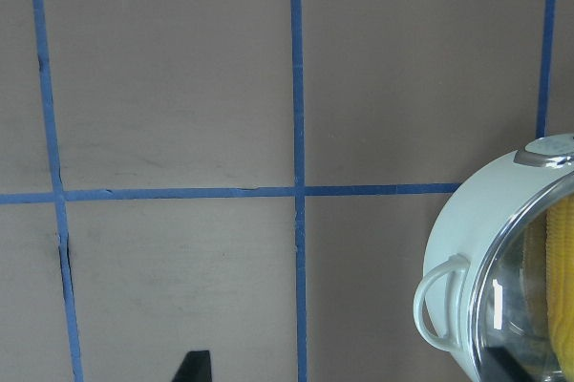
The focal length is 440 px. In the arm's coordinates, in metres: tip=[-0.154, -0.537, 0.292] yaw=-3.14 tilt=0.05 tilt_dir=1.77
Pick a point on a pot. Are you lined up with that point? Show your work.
Pot: at (477, 219)
Going straight down, the gripper lands at: (317, 213)
Offset right in the picture ≈ 0.122 m
Offset up in the picture ≈ 0.013 m
Picture right, in the arm's axes = (cos(yaw), sin(yaw)) = (cos(-3.14), sin(-3.14)) = (-1.000, -0.002)
Picture up, in the arm's axes = (-sin(yaw), cos(yaw)) = (0.002, -1.000)
Move = offset right * picture right + offset up * picture up = 0.122 * (-1.000, -0.002) + 0.013 * (0.002, -1.000) = (-0.122, -0.013) m
Target = tip + move = (-0.154, -0.537) + (-0.122, -0.013) = (-0.276, -0.550) m
Length of the move = sqrt((-0.122)^2 + (-0.013)^2) = 0.123 m
Lined up (within 0.02 m)? 0.123 >= 0.02, so no
